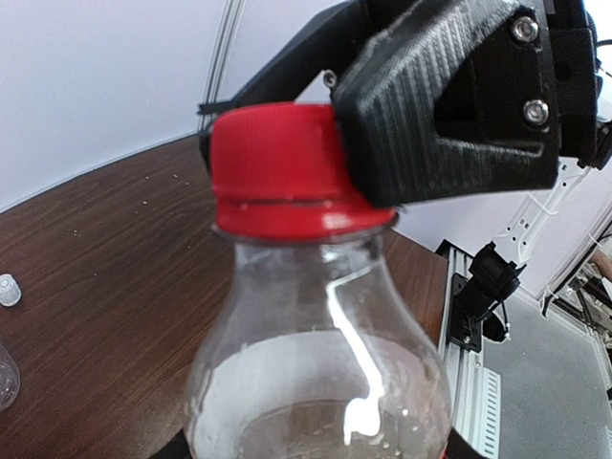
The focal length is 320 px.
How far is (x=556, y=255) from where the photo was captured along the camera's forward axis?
2.003ft

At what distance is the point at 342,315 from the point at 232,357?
2.6cm

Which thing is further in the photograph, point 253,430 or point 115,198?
point 115,198

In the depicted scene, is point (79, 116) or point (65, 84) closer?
point (65, 84)

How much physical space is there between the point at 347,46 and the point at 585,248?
2.545 ft

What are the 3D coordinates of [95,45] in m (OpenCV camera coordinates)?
(-0.388, -0.343, 0.406)

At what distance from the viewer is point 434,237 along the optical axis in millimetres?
743

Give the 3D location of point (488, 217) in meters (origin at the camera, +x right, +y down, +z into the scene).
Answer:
(0.404, -0.051, 0.673)

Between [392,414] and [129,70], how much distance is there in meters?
0.701

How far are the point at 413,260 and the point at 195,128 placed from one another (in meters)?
0.656

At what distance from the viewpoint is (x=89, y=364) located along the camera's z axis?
26.9cm

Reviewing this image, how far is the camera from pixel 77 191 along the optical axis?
1.521ft

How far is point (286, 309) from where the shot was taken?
6.4 cm

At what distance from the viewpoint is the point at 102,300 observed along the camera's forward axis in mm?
335

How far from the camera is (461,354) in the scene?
1.501 ft

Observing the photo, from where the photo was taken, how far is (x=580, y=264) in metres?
0.577

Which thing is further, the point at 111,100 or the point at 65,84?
the point at 111,100

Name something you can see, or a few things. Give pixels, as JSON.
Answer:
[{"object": "white cap", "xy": [8, 290]}]
